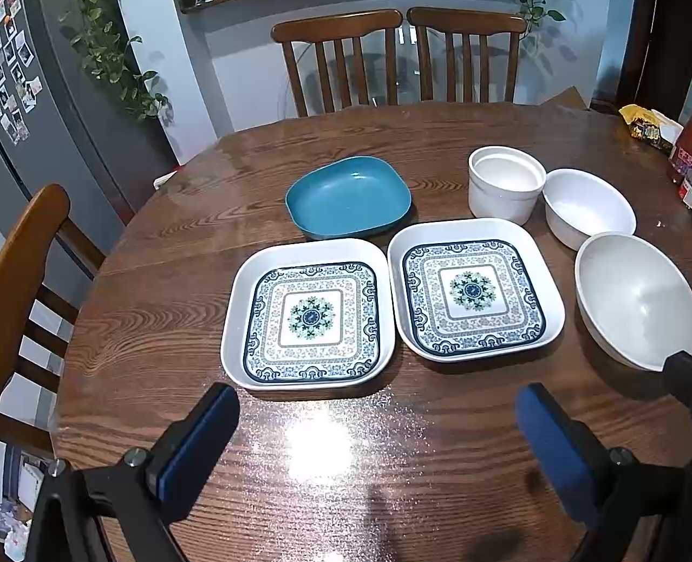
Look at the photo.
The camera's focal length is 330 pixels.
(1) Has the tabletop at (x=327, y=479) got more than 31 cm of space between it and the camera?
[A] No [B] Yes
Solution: [A]
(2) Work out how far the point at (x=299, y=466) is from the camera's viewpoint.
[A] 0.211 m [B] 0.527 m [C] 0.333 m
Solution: [A]
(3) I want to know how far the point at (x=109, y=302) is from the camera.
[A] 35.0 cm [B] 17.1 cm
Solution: [A]
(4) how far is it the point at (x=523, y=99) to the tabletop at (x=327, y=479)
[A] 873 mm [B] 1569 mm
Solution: [B]
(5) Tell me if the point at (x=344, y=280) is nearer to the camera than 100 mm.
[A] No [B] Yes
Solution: [A]
